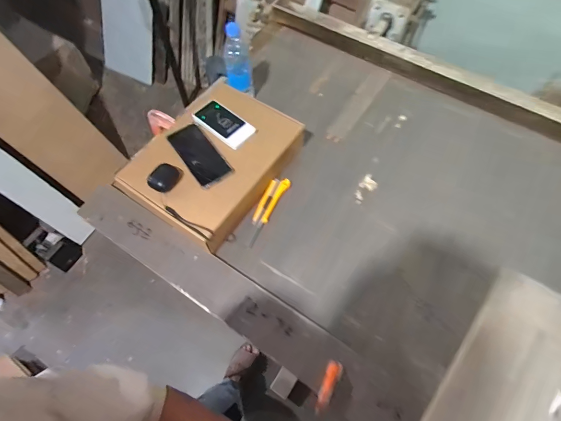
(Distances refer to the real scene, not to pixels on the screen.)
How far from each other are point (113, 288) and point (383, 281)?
1185 mm

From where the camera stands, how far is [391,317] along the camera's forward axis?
643 millimetres

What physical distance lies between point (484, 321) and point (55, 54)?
1.981 meters

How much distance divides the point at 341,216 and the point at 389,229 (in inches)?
4.24

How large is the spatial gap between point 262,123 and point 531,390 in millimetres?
636

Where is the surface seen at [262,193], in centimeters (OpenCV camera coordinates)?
(-4.2, -3.9, 76.3)

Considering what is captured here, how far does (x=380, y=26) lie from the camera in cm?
109.5

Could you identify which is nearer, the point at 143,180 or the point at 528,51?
the point at 143,180

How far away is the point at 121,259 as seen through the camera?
138.9 centimetres

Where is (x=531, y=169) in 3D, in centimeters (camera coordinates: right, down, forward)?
(62.0, -10.0, 81.4)

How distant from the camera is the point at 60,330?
4.491ft

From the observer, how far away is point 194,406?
0.367 metres

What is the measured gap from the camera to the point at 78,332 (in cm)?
137.5

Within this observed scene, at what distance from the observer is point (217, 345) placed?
1452 millimetres

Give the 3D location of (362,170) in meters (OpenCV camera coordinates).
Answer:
(0.204, -0.098, 0.822)

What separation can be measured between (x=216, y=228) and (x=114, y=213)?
0.269 metres

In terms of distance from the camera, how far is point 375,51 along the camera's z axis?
1010 millimetres

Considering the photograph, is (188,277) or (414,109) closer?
(188,277)

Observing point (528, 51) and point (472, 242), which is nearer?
point (472, 242)

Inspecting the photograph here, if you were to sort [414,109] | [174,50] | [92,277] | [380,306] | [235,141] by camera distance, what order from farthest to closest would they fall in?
[174,50] > [92,277] > [414,109] > [235,141] > [380,306]

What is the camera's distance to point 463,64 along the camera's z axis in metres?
1.552

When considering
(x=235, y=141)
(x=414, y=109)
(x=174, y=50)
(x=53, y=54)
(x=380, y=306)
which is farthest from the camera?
(x=174, y=50)

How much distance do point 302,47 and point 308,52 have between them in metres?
0.035
